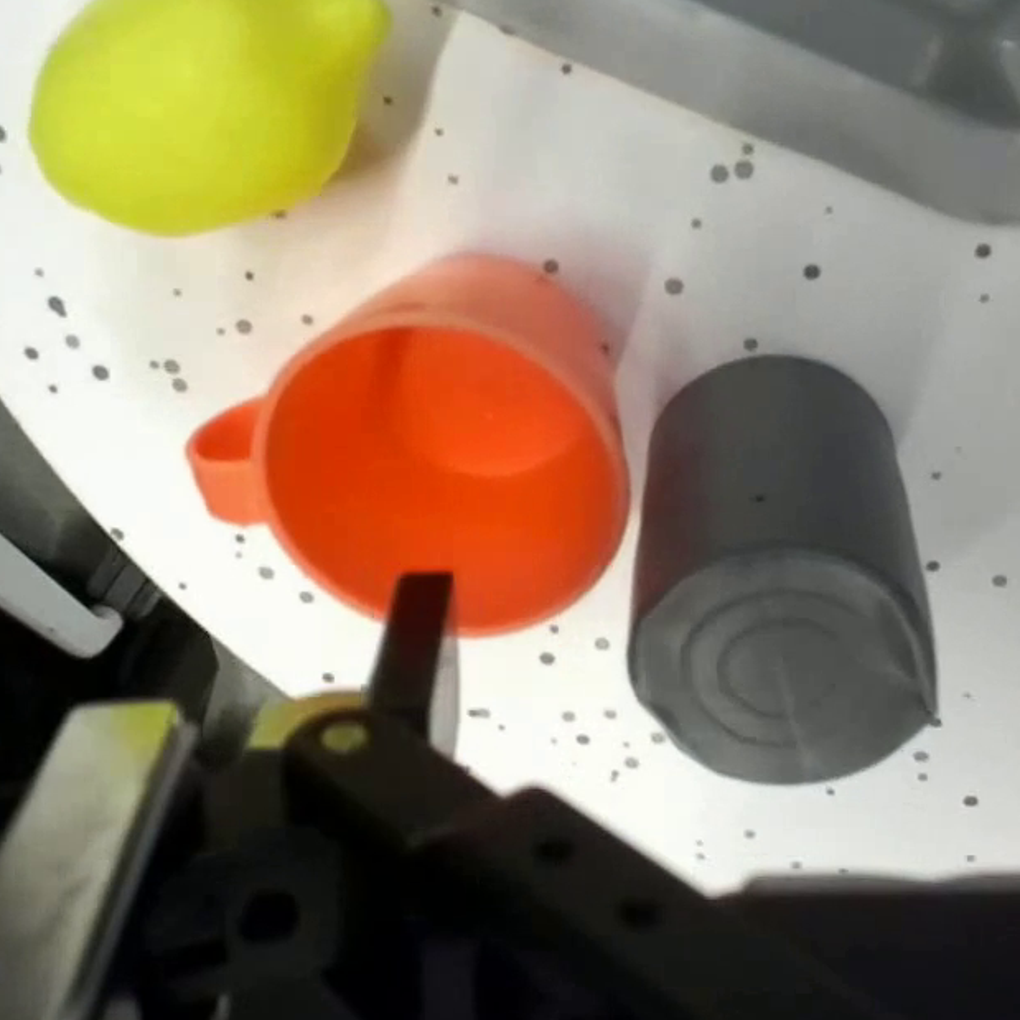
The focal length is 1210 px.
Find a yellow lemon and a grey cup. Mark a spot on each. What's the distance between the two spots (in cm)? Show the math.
Yellow lemon: at (198, 84), depth ≈ 16.3 cm
Grey cup: at (775, 539), depth ≈ 16.2 cm
Difference in the image plane ≈ 9.9 cm
Depth difference = 16.3 − 16.2 = 0.1 cm
Straight-line distance = √(difference in the image plane² + depth difference²) = √(9.9² + 0.1²) = 9.9 cm
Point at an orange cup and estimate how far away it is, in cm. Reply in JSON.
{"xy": [445, 447], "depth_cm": 22.1}
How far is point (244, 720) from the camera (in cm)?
100.7
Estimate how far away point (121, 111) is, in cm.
16.6
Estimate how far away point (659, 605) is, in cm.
16.5
